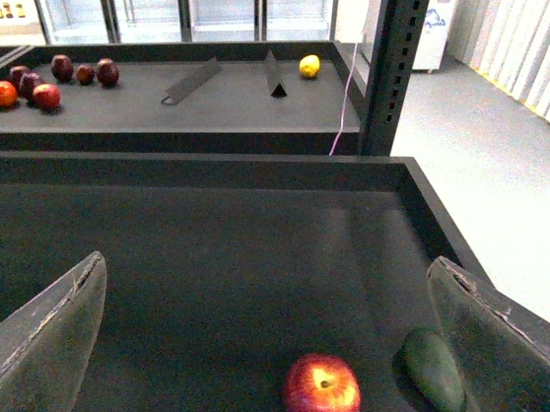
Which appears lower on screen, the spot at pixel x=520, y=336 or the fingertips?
The spot at pixel x=520, y=336.
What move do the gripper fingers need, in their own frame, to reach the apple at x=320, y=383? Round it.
Right 8 cm, down 33 cm and forward 18 cm.
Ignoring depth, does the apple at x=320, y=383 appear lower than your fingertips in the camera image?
Yes.
